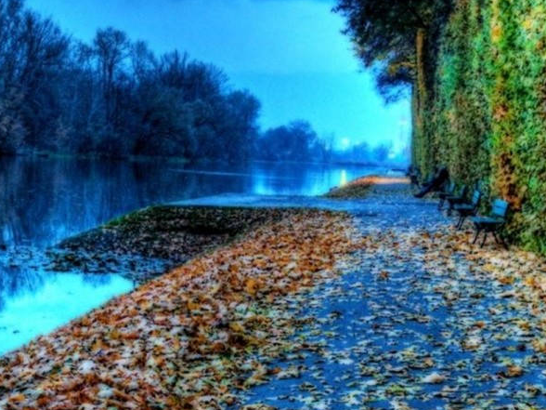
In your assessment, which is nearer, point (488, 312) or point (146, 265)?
point (488, 312)

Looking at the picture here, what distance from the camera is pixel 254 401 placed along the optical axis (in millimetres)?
7970

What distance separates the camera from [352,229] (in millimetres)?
22666

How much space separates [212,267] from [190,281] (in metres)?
1.95

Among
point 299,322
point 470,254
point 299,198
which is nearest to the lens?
point 299,322

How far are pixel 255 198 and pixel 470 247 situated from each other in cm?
1978

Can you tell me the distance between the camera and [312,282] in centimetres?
1391

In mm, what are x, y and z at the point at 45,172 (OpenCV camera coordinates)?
(-15799, -2152, 60980)

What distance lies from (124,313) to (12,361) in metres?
1.93

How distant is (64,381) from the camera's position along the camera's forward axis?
833cm

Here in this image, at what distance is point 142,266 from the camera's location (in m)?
20.5

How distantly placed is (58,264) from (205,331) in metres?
11.0

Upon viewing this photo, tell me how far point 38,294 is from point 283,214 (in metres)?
12.9

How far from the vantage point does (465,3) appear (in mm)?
22970

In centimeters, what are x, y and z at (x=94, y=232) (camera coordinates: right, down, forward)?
(-523, 84, 2603)

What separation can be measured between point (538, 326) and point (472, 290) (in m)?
2.35

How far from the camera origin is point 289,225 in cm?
2492

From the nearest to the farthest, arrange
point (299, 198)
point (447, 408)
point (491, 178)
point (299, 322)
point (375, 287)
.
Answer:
point (447, 408)
point (299, 322)
point (375, 287)
point (491, 178)
point (299, 198)

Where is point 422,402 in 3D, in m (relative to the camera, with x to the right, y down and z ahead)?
(1.12, 1.55, 7.89)

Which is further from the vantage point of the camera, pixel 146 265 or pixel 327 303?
pixel 146 265

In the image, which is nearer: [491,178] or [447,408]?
[447,408]

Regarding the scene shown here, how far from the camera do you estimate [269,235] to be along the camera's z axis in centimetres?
2242

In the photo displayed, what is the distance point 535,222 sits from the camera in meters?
15.8
